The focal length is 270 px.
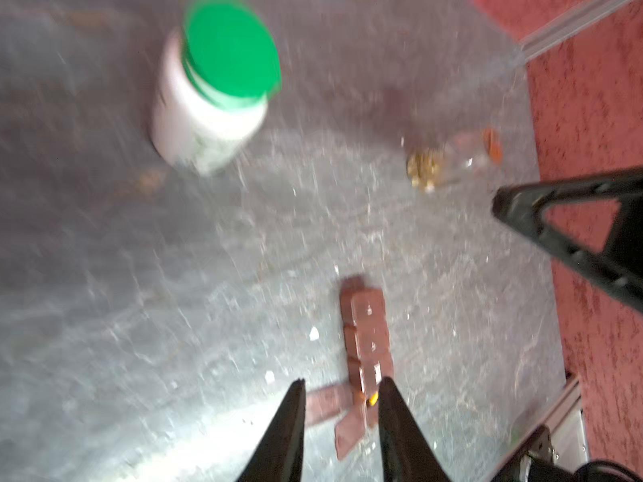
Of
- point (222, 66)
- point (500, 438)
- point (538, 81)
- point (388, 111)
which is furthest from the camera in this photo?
point (538, 81)

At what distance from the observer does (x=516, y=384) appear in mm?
430

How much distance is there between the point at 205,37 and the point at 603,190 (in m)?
0.168

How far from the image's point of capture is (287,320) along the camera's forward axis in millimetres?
236

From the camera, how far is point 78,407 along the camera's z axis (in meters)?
0.166

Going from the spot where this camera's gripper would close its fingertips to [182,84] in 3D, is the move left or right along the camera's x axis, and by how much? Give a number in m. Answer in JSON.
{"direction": "left", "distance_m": 0.068}

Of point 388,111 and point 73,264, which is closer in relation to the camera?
point 73,264

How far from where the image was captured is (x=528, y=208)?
0.371 feet

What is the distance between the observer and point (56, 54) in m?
0.176

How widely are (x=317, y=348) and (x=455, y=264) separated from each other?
23.7cm

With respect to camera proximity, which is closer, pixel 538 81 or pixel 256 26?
pixel 256 26

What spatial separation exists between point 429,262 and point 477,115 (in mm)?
284

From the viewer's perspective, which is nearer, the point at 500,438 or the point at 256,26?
the point at 256,26

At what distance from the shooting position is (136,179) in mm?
190

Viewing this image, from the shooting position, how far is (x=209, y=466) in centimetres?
19.5

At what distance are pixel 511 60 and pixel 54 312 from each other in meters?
0.783

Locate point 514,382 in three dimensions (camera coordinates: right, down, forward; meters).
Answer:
(0.322, 0.220, 0.429)

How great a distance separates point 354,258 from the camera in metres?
0.279

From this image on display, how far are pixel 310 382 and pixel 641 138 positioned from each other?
736 millimetres

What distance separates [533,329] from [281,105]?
56.4 cm

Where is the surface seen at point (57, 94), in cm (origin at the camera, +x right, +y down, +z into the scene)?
(-15.7, -8.2, 17.5)

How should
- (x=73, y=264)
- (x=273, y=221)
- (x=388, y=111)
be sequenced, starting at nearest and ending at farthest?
(x=73, y=264) → (x=273, y=221) → (x=388, y=111)

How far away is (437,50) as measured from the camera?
398 mm

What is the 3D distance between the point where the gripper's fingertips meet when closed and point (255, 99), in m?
0.121

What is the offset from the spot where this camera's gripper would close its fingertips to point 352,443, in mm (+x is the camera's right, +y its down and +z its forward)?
(23, 125, 156)

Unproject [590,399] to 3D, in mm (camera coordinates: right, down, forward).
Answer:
(599, 330, 558)

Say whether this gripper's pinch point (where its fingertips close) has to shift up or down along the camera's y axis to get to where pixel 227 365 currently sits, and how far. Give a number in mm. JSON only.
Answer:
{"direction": "down", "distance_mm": 36}
